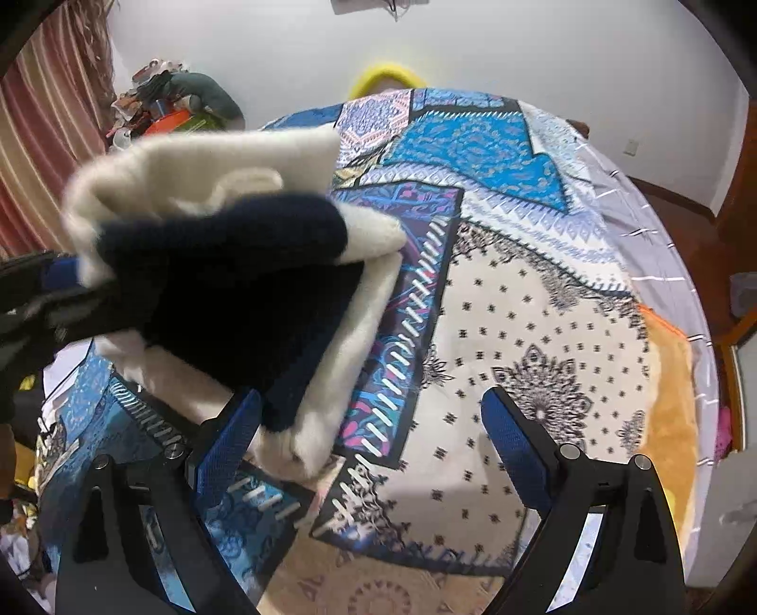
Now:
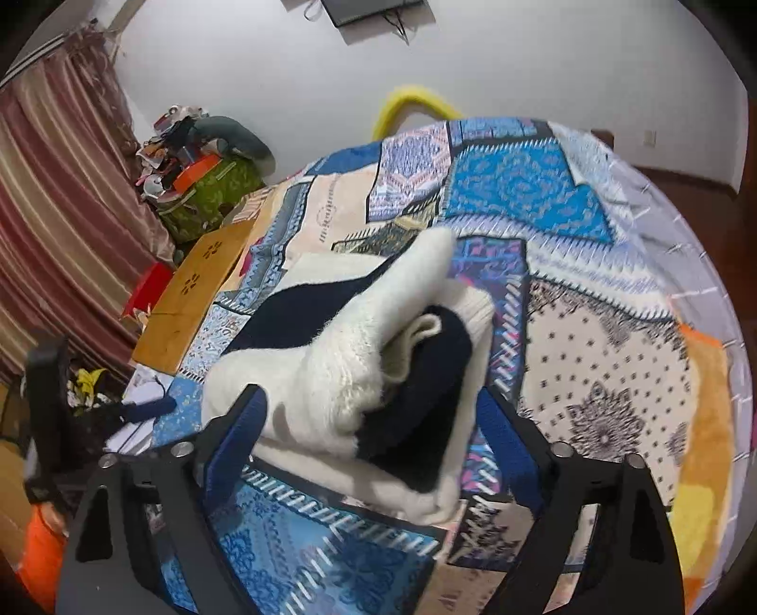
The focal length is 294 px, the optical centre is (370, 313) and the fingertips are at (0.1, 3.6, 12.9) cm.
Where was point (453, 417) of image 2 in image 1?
[327, 346]
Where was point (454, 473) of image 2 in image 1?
[325, 418]
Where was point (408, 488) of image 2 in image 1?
[259, 424]
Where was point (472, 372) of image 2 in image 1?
[363, 298]
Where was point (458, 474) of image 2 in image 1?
[334, 422]
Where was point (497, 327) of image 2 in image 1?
[410, 261]
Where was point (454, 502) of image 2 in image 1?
[323, 455]
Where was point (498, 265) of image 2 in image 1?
[427, 207]
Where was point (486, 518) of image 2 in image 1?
[366, 486]
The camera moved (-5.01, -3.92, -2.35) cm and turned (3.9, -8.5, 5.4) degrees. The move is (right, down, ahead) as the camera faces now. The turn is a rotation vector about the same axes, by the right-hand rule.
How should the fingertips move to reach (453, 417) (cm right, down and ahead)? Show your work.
In image 1: (327, 346)
Lens distortion: too large to triangulate
Depth by eye ≈ 17.1 cm
Right of the camera ≈ 5.3 cm
Down from the camera ≈ 6.5 cm
From the fingertips = (right, down, depth) - fingertips = (5.3, 6.5, 17.1) - (0.1, 3.6, 12.9) = (5.2, 2.9, 4.2) cm
Between the fingers? no
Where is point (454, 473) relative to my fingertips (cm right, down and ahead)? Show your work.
In image 1: (325, 418)
Lens distortion: too large to triangulate
Depth by eye ≈ 16.2 cm
Right of the camera ≈ 5.4 cm
Down from the camera ≈ 10.2 cm
From the fingertips = (right, down, depth) - fingertips = (5.4, 10.2, 16.2) - (0.1, 3.6, 12.9) = (5.3, 6.6, 3.3) cm
Between the fingers? no
